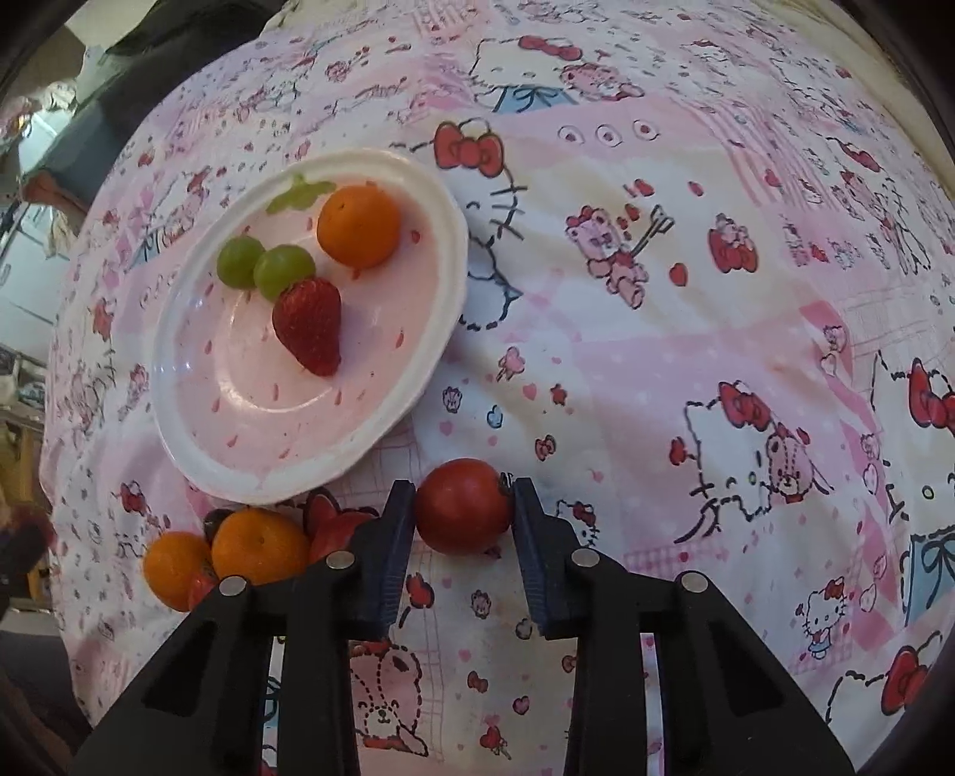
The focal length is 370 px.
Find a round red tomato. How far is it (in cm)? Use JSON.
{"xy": [463, 505], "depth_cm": 10.4}
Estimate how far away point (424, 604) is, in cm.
12.0
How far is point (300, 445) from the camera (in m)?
0.151
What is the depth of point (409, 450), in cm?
14.1
